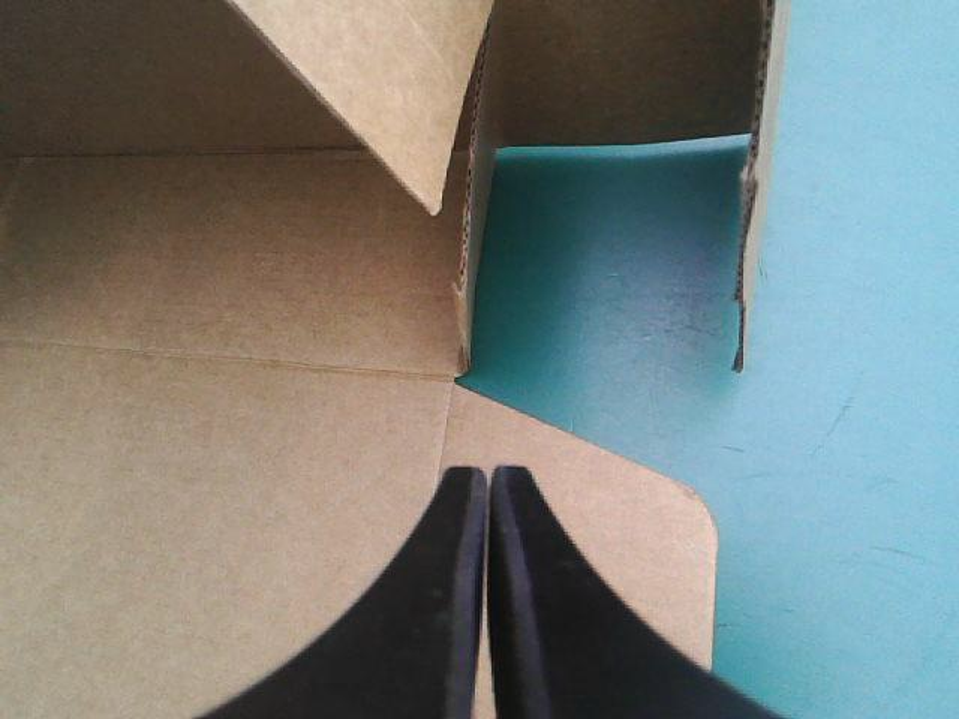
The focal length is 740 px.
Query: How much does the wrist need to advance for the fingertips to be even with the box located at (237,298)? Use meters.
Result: 0.195 m from the fingertips.
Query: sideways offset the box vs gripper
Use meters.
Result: About 0.104 m left.
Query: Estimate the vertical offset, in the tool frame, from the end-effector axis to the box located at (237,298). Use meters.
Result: Move the gripper 0.028 m down.
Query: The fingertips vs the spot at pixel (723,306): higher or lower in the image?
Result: The fingertips are lower in the image.
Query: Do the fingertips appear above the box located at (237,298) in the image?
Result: No.
